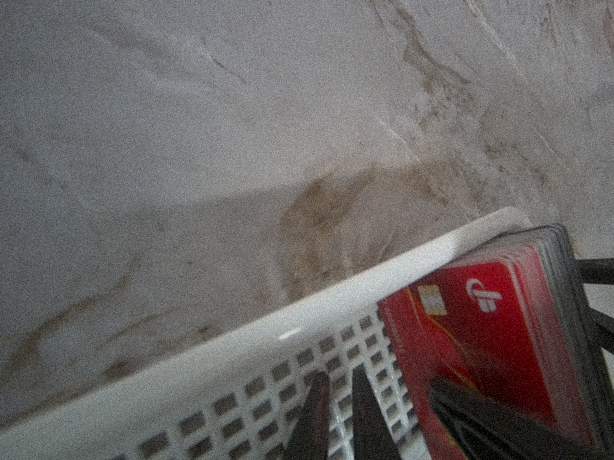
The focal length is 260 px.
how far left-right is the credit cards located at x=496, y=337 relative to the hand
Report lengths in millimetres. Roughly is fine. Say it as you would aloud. forty-nine millimetres right
